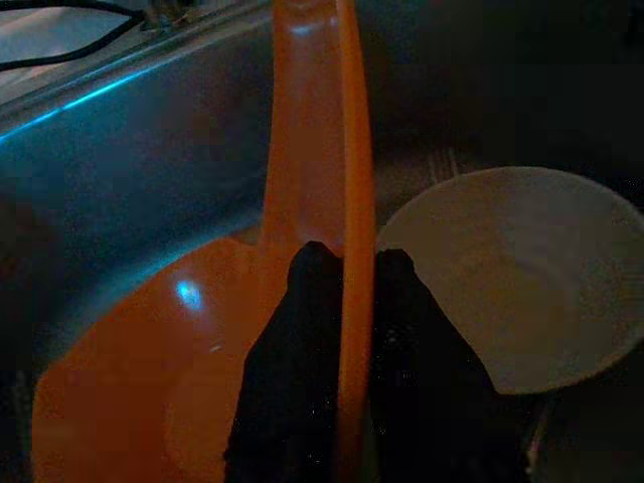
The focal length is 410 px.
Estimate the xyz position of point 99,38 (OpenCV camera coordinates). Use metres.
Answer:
(-0.176, -0.154, 0.315)

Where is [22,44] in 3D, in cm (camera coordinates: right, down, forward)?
(-23.0, -14.5, 30.7)

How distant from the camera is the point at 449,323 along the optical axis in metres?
0.07

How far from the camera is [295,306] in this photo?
0.07 metres

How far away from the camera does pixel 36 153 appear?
10.75 inches

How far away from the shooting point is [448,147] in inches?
12.88

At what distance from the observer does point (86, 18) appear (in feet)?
1.01

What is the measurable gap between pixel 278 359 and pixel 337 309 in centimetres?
1.5

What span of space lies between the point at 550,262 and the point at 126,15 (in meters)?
0.36

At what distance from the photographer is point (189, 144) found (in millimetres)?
302

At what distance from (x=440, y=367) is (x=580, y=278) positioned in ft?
0.76

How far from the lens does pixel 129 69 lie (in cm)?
27.3

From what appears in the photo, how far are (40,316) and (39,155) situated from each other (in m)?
0.12

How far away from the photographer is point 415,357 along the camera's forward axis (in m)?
0.06

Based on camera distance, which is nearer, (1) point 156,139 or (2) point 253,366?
(2) point 253,366

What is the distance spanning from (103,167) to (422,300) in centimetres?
29.0

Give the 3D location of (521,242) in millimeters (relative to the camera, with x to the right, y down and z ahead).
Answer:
(135, 6, 270)

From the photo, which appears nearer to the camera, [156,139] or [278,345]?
[278,345]

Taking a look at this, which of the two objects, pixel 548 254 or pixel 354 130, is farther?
pixel 548 254

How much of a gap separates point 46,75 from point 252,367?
34.0 centimetres

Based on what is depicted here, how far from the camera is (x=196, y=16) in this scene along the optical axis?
0.30 m
